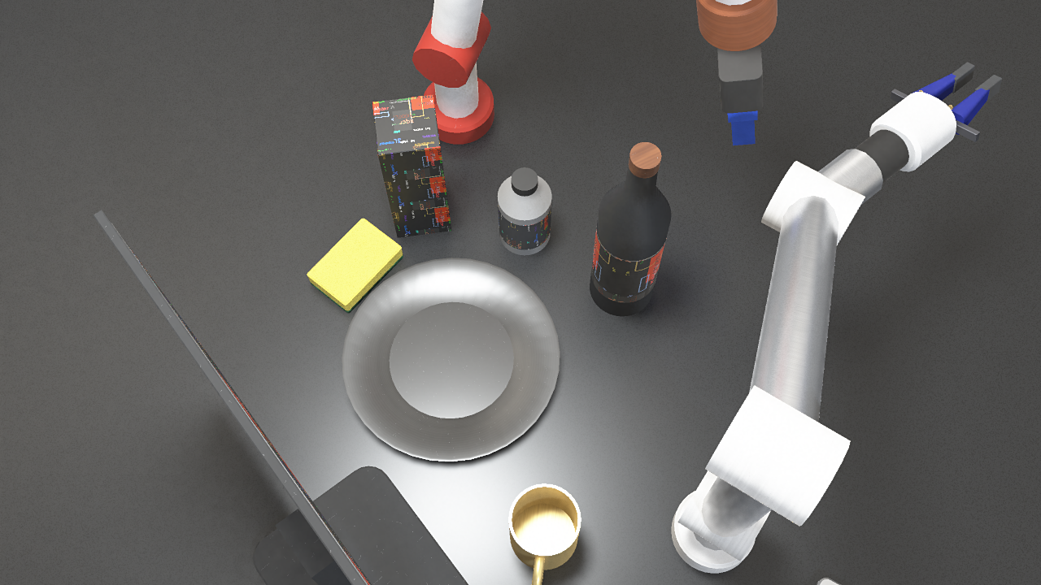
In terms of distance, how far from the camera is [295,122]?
1418 mm

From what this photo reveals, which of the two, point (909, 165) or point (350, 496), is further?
point (350, 496)

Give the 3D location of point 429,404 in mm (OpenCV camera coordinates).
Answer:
(-104, 128, 1256)

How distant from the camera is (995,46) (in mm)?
1461

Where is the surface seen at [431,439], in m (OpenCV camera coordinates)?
(-0.100, 0.165, 1.230)

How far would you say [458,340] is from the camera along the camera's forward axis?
1288 millimetres

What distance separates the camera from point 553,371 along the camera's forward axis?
1.260 meters

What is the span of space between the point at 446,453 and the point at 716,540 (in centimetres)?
31.2

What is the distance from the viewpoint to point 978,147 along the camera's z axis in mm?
1397

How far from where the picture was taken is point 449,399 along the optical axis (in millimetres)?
1258

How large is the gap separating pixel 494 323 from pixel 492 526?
0.781 feet

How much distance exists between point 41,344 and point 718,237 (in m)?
0.818

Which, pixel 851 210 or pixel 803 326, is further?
pixel 851 210

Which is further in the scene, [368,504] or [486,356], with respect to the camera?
[486,356]

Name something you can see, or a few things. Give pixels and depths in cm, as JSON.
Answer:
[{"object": "bottle", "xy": [630, 236], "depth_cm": 112.7}, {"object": "plate", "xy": [450, 359], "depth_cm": 127.8}]

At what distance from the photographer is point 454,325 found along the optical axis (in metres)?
1.296

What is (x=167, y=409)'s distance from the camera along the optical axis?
125.9cm

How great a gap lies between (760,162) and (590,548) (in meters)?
0.535
